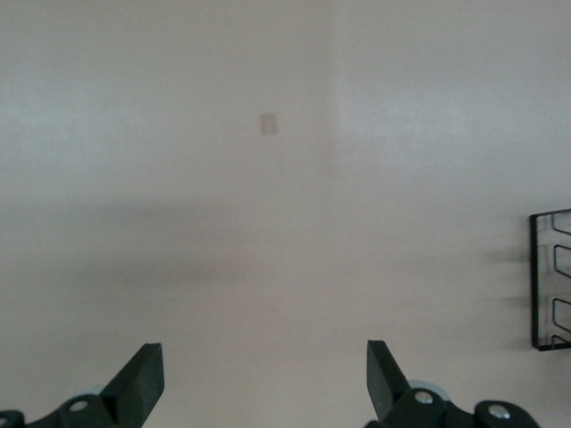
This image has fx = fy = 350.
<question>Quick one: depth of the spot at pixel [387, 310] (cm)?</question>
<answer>54.8 cm.</answer>
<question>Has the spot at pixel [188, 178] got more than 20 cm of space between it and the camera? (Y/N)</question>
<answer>Y.</answer>
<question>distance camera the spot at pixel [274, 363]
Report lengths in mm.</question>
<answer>559 mm.</answer>
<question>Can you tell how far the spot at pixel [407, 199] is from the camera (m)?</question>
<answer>0.521 m.</answer>
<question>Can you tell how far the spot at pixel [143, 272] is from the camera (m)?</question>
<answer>0.531 m.</answer>
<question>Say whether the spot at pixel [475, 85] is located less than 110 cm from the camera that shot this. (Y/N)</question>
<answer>Y.</answer>
